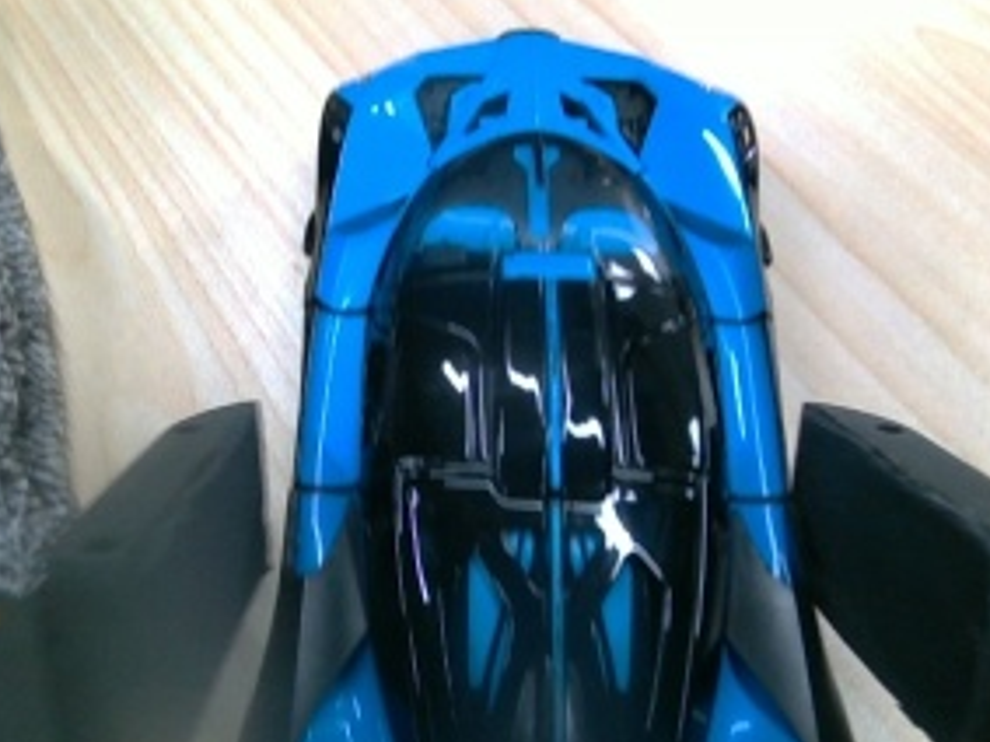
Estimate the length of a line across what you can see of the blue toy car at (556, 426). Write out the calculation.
Actual span ≈ 5.4 cm
Edge pixels: (300, 430), (779, 423)
Span in the image = sqrt((779 - 300)^2 + (430 - 423)^2) = 479 px
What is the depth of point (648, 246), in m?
0.09
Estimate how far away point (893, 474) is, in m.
0.07
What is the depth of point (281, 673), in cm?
7.3
